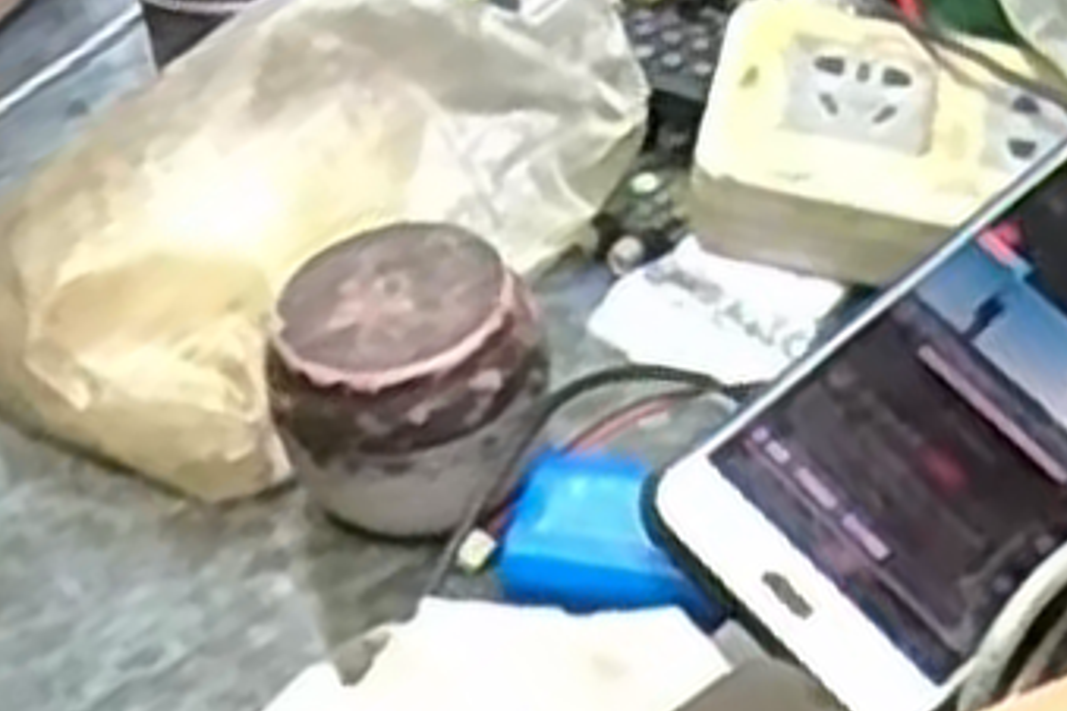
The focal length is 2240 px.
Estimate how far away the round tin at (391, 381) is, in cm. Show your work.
Edges: (407, 222), (407, 542)
Actual size: about 7.2 cm
Size in the image = 542 - 222 = 320 px
Depth = focal length * actual size / size in the image = 2240 * 7.2 / 320 = 50.4 cm
